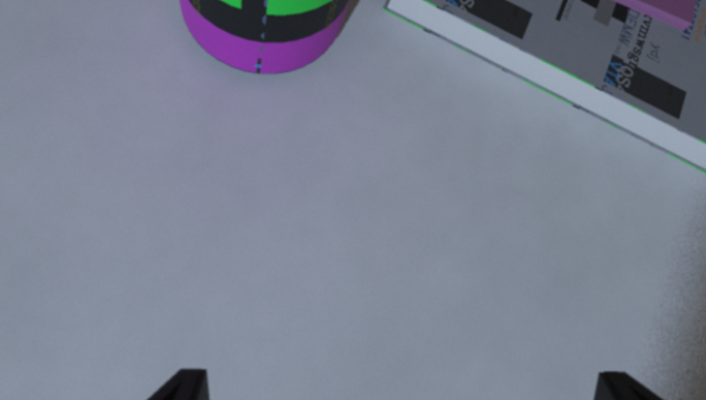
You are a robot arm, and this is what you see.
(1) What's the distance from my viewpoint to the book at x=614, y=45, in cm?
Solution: 29.0
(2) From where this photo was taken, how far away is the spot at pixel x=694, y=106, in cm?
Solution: 28.9
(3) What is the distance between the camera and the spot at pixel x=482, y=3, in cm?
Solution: 28.3
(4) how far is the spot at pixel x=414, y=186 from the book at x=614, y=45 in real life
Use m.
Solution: 0.116
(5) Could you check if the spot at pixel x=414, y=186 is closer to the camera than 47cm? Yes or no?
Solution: yes
